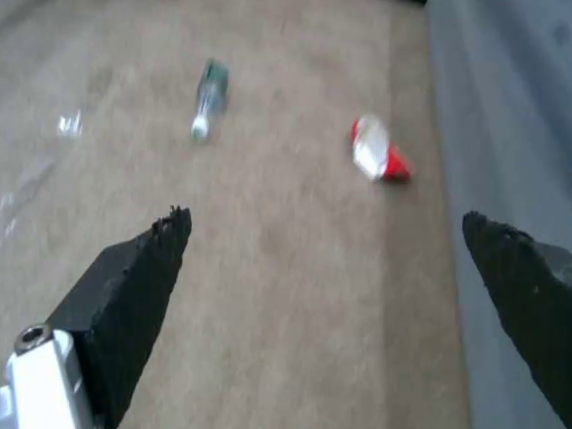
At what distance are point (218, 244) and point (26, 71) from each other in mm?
574

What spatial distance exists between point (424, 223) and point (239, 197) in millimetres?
380

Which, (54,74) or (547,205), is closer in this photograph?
(547,205)

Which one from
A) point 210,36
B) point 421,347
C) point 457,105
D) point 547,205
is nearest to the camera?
point 547,205

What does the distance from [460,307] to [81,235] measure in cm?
64.9

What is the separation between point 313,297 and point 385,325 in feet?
0.404

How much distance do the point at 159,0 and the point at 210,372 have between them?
913mm

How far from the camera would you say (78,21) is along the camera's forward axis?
919 mm

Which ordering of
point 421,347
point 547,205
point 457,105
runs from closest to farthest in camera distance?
point 547,205
point 421,347
point 457,105

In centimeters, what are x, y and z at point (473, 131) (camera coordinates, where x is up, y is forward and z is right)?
(11.3, 59.5, 34.4)

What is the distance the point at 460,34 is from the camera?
743 millimetres

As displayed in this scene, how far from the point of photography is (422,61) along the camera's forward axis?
1.061m

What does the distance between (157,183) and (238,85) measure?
12.46 inches

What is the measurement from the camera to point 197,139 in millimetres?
728

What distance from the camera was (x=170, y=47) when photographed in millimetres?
908

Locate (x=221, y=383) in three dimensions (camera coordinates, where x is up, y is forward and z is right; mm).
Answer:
(-177, 466, -88)

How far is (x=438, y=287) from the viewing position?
1.963 ft

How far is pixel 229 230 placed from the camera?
611mm

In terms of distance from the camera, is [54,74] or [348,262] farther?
[54,74]

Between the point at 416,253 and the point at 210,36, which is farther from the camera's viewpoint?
the point at 210,36

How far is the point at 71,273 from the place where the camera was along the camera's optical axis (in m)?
0.528

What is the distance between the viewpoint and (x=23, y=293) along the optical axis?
502 millimetres

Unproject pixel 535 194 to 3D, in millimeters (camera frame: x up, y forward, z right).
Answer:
(18, 388, 302)
